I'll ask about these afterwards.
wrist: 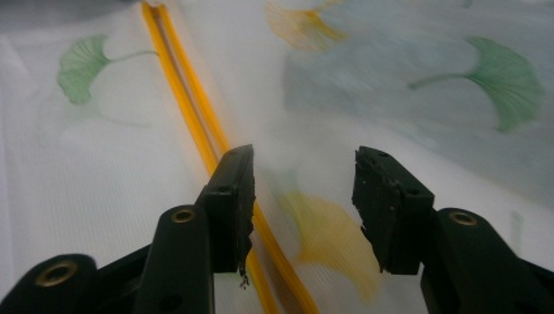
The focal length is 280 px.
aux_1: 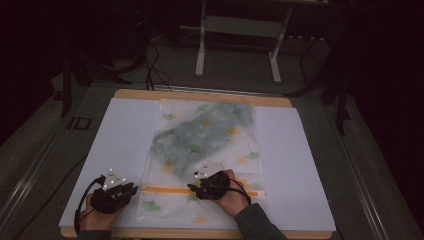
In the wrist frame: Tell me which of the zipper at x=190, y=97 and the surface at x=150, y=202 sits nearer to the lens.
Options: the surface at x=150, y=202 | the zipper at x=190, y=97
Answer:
the surface at x=150, y=202
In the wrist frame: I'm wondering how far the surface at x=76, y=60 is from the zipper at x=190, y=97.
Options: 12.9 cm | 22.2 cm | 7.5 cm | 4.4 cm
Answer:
7.5 cm
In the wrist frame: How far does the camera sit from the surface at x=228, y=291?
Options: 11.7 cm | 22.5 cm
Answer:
11.7 cm
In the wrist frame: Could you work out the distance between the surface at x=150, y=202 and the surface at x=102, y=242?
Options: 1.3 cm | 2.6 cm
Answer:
2.6 cm
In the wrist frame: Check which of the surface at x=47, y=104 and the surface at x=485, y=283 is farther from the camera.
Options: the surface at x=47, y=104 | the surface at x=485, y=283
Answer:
the surface at x=47, y=104
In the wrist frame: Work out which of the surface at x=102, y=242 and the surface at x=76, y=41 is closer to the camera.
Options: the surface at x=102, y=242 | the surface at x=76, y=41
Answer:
the surface at x=102, y=242
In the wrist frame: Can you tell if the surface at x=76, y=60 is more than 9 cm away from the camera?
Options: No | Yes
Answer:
Yes
